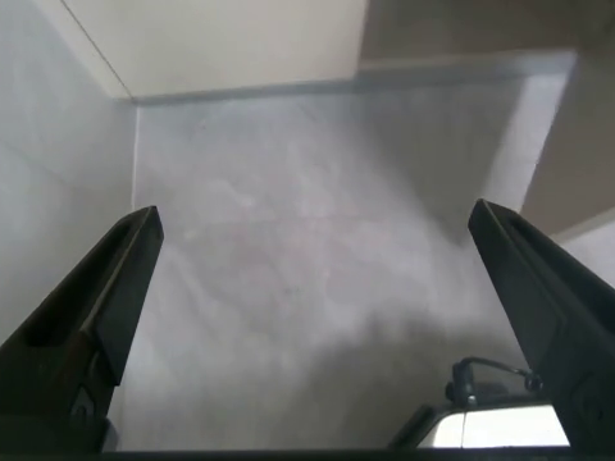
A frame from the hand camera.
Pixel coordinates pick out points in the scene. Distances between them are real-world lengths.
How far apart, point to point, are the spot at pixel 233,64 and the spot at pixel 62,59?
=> Approximately 249 millimeters.
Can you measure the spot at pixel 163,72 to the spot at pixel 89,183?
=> Approximately 217 millimeters.
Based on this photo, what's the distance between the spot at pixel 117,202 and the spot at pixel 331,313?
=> Approximately 425 millimeters.
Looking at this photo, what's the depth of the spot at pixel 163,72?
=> Approximately 674 millimeters.
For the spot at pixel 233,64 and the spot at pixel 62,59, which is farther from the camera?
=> The spot at pixel 233,64.
